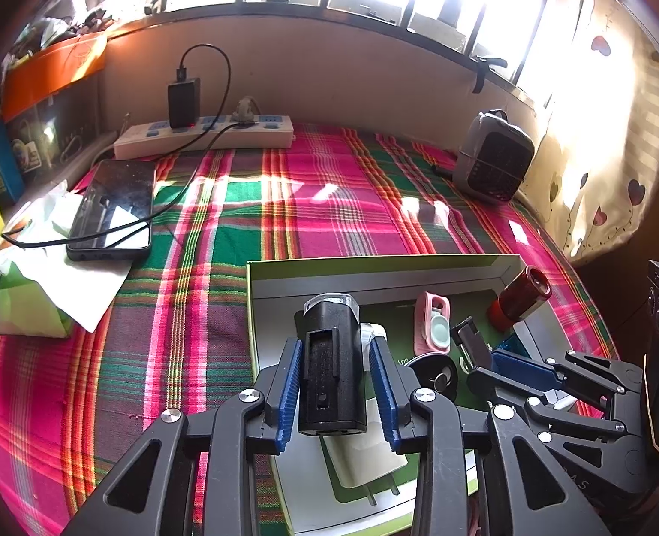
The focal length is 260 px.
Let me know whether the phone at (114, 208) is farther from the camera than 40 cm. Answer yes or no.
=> no
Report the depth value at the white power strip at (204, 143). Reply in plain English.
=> Its depth is about 28.5 cm.
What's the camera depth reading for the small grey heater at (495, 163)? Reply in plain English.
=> Approximately 30.5 cm.
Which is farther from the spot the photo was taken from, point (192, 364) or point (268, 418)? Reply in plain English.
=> Point (192, 364), by depth.
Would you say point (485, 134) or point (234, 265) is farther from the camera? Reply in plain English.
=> point (485, 134)
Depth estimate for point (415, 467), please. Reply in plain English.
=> 11.1 cm or so.
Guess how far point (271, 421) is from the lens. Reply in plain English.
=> Point (271, 421) sits about 7.0 cm away.
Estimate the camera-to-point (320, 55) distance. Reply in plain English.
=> Somewhere near 33.3 cm.
